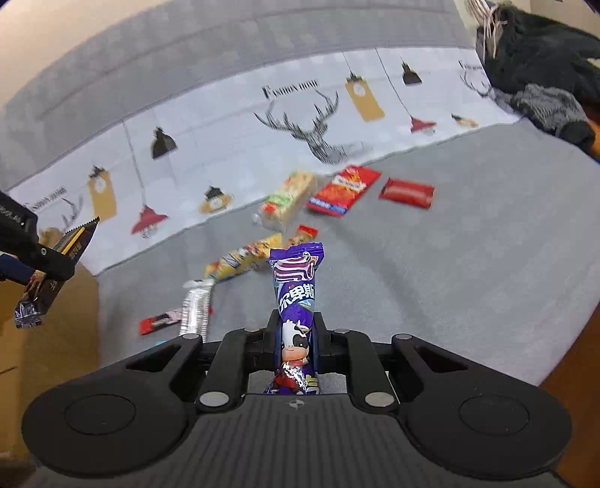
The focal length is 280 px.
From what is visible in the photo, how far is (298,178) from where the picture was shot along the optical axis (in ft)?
1.45

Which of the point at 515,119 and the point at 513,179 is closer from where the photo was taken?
the point at 513,179

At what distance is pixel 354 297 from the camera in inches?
11.69

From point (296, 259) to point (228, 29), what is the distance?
0.61 metres

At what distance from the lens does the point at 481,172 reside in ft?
1.37

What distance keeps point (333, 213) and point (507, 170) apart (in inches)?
14.34

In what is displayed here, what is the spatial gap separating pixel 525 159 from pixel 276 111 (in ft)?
1.81

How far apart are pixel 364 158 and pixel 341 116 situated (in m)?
0.13

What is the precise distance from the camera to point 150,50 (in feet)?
1.42

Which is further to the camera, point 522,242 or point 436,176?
point 436,176

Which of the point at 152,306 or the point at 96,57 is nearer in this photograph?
the point at 152,306

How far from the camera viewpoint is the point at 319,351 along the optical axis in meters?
0.10

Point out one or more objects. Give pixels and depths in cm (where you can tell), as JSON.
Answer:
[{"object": "yellow bar", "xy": [244, 259], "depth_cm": 33.2}, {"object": "purple candy packet", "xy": [296, 297], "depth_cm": 13.4}, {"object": "red bar", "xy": [407, 192], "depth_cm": 39.6}, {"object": "red chip bag", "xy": [343, 190], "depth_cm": 43.1}, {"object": "silver packet", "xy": [195, 308], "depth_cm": 30.8}, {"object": "box", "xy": [56, 338]}]

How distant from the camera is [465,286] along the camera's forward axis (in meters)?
0.28

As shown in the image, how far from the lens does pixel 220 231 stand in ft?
1.39

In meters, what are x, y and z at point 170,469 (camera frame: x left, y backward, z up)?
(0.022, -0.033, -0.037)

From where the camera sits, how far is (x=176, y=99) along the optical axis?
48.5cm

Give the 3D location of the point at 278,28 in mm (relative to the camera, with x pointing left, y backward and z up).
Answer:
(45, -488, 509)
